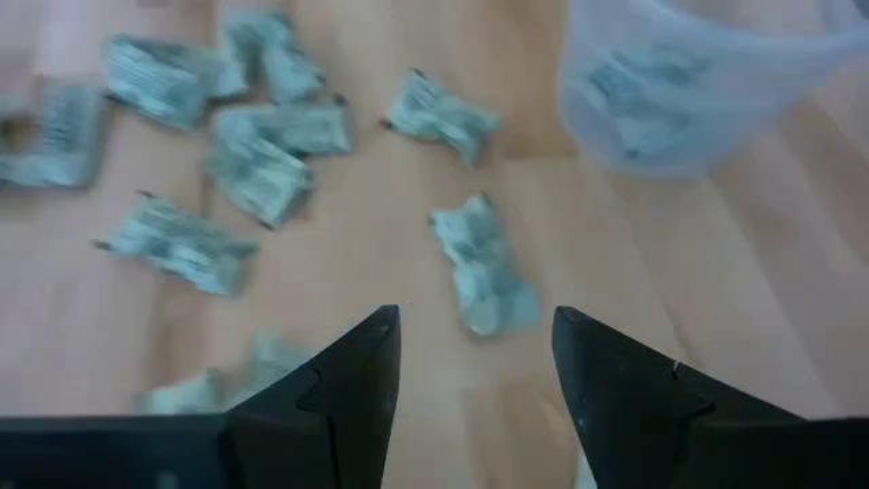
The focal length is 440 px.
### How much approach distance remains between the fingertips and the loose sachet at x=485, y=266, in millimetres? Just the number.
60

